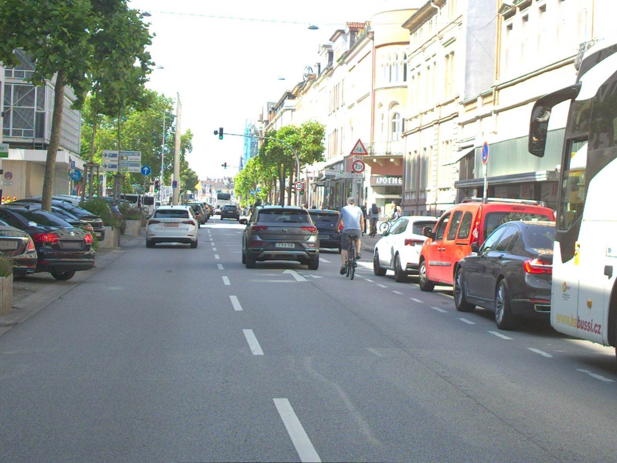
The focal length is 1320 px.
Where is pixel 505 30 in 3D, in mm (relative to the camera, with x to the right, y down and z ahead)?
(9049, -9160, 60747)

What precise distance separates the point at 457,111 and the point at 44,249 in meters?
44.6

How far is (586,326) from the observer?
44.8 feet

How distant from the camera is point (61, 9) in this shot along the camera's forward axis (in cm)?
2988

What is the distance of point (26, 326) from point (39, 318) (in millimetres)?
1236

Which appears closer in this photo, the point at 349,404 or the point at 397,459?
the point at 397,459

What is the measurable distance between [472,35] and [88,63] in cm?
3550

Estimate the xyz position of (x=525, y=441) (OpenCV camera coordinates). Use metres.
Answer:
(1.47, 1.41, 8.99)

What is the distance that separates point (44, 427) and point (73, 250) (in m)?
16.3

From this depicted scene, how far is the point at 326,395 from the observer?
1102cm

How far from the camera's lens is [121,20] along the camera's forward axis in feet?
102

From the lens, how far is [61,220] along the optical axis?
2576cm

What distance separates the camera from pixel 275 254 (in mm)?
31366

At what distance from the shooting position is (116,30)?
30683 millimetres

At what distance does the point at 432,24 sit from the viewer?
73.7m

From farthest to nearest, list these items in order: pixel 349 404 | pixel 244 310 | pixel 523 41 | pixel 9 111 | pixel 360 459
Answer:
pixel 9 111, pixel 523 41, pixel 244 310, pixel 349 404, pixel 360 459

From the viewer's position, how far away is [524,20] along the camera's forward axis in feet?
168

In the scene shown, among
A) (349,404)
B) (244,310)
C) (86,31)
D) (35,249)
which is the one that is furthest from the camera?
(86,31)

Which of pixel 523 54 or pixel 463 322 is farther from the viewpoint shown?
pixel 523 54

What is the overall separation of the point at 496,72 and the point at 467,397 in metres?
51.1

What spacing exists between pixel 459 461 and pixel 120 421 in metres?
2.63

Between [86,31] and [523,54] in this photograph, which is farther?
[523,54]

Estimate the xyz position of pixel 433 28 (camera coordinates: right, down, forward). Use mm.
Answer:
(6933, -11197, 73589)
